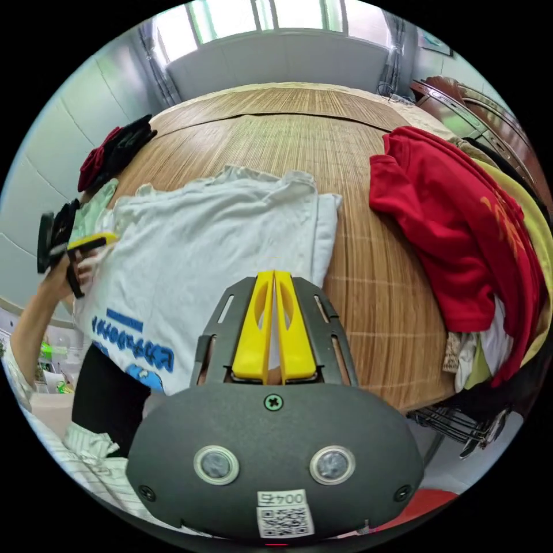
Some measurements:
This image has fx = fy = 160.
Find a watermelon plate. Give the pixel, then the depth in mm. This photo doesn't show any watermelon plate.
